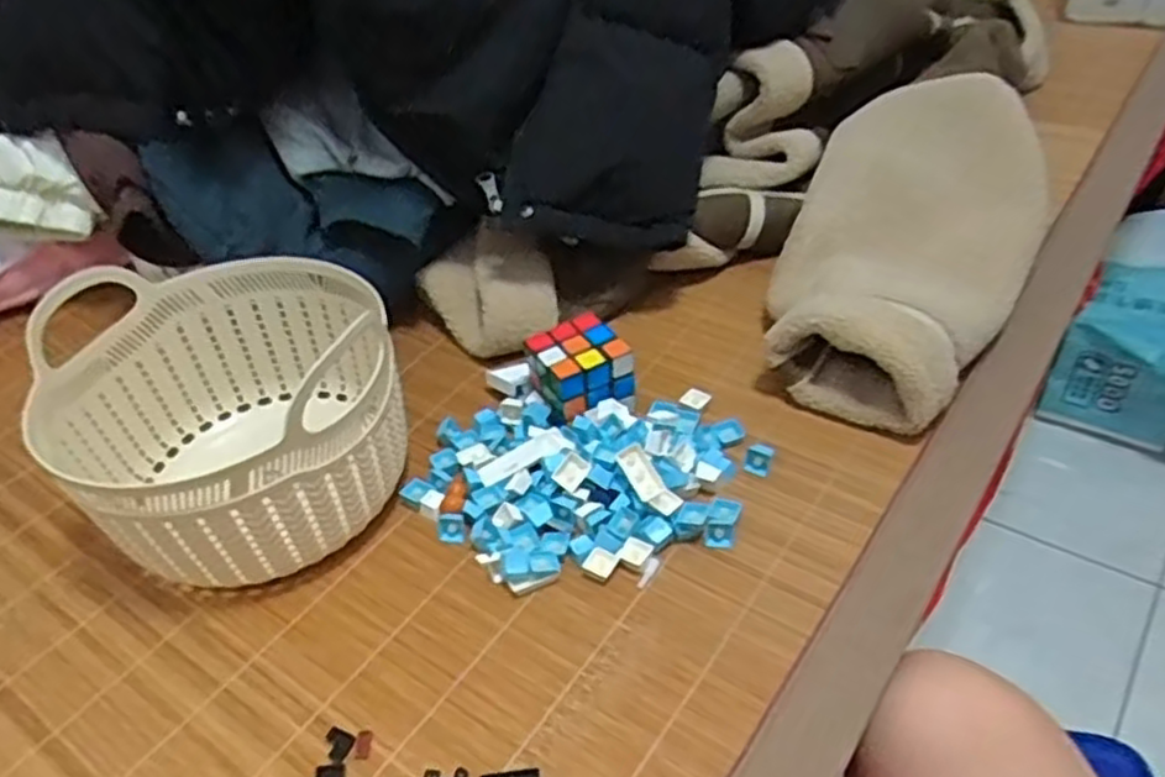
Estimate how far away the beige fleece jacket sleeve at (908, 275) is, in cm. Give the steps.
Edge pixels: (986, 72), (835, 418)
Actual span ≈ 30.6 cm
Span in the image = √((986 − 835)² + (418 − 72)²) = 378 px
Focal length ≈ 850 px
Distance from the camera = focal length × actual span / span in the image = 850 × 30.6 / 378 = 68.8 cm
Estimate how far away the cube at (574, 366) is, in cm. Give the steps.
Edge pixels: (531, 379), (631, 350)
Actual span ≈ 7.7 cm
Span in the image = √((631 − 531)² + (379 − 350)²) = 104 px
Distance from the camera = focal length × actual span / span in the image = 850 × 7.7 / 104 = 62.9 cm
